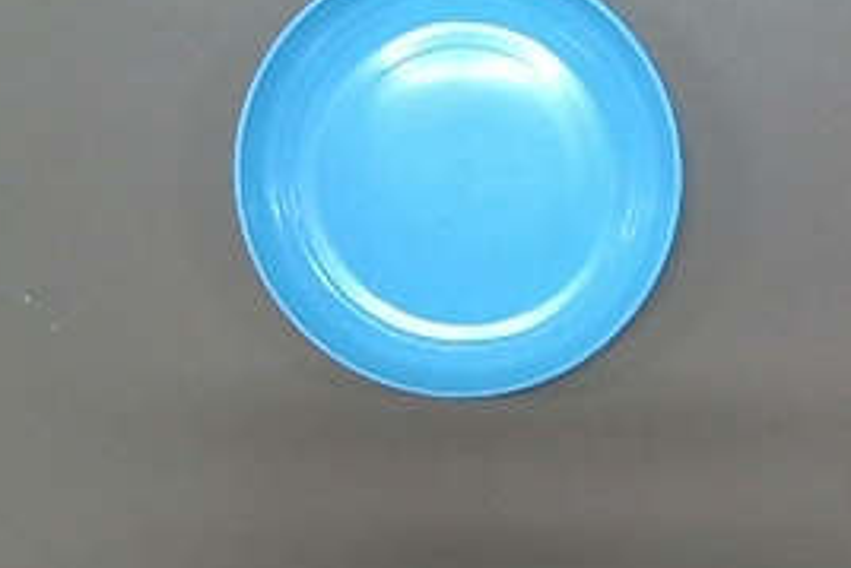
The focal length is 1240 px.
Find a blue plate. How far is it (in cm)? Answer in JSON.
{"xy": [458, 147], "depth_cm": 55.9}
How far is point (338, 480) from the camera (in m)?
0.58
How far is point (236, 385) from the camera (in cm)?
58.2
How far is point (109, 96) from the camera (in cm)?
57.0
